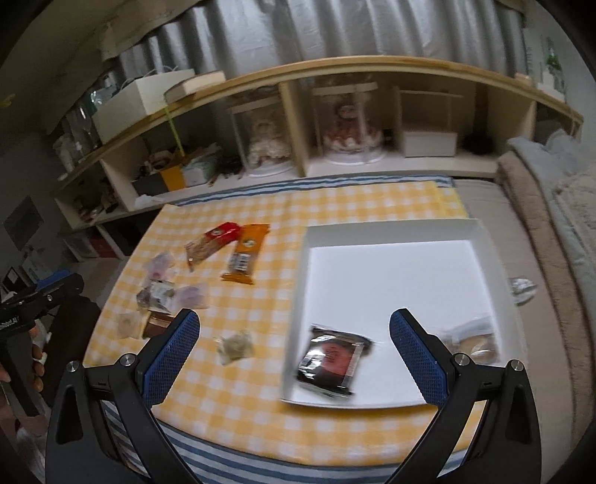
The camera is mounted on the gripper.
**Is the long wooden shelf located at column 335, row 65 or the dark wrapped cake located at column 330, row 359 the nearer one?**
The dark wrapped cake is closer to the camera.

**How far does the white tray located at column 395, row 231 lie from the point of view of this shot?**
It's about 34.2cm away.

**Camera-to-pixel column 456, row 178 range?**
Somewhere near 45.9cm.

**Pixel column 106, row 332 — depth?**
31.6cm, roughly.

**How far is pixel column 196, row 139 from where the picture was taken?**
Around 74.3cm.

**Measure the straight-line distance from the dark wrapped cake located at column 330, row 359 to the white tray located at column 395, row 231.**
Around 22.0cm, point to point.

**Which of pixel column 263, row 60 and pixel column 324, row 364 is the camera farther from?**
Pixel column 263, row 60 is further.

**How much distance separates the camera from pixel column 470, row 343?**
That's 19.5cm.

